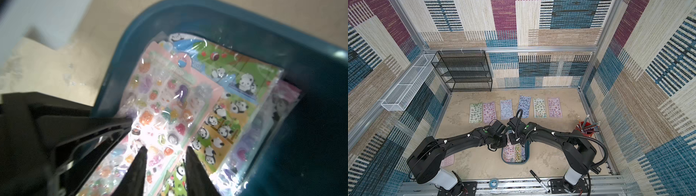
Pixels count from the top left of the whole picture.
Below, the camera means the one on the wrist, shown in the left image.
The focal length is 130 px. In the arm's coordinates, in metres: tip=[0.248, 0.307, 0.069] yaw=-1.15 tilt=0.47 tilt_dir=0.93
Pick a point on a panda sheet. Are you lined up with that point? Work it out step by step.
Panda sheet: pixel (233, 108)
Going straight down, the gripper lands at: (175, 135)
Offset right in the image ≈ 0.052 m
Offset up in the image ≈ 0.030 m
Image right, in the arm's axes = (cos(yaw), sin(yaw)) = (cos(-1.15), sin(-1.15)) = (0.408, -0.913)
Image up, in the arm's axes = (-sin(yaw), cos(yaw)) = (0.913, 0.408)
Move = offset right * image right + offset up * image up = 0.052 * (0.408, -0.913) + 0.030 * (0.913, 0.408) = (0.049, -0.035) m
Goal = tip + move = (0.248, 0.307) + (0.049, -0.035) = (0.297, 0.272) m
Length of the move = sqrt(0.049^2 + (-0.035)^2) = 0.060 m
Lined up (within 0.02 m)? 0.060 >= 0.02, so no
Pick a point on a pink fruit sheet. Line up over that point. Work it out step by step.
Pink fruit sheet: pixel (163, 104)
Going straight down, the gripper lands at: (175, 135)
Offset right in the image ≈ -0.012 m
Offset up in the image ≈ 0.029 m
Image right, in the arm's axes = (cos(yaw), sin(yaw)) = (cos(-1.15), sin(-1.15)) = (0.408, -0.913)
Image up, in the arm's axes = (-sin(yaw), cos(yaw)) = (0.913, 0.408)
Move = offset right * image right + offset up * image up = -0.012 * (0.408, -0.913) + 0.029 * (0.913, 0.408) = (0.022, 0.023) m
Goal = tip + move = (0.248, 0.307) + (0.022, 0.023) = (0.270, 0.330) m
Length of the move = sqrt(0.022^2 + 0.023^2) = 0.032 m
Already lined up (within 0.02 m)? 0.032 >= 0.02, so no
